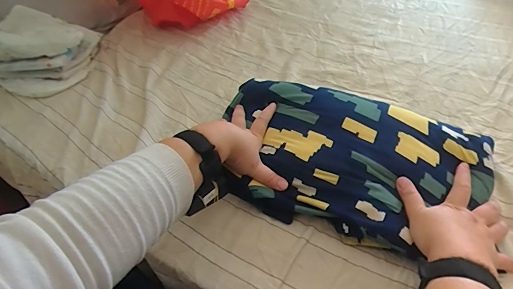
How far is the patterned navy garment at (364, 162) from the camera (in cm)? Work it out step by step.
Opposite edges: (222, 116), (493, 190)
True size ≈ 41.1 cm
Size in the image = √((493 − 222)² + (190 − 116)²) = 281 px
Focal length ≈ 350 px
Depth = focal length × true size / size in the image = 350 × 41.1 / 281 = 51.2 cm
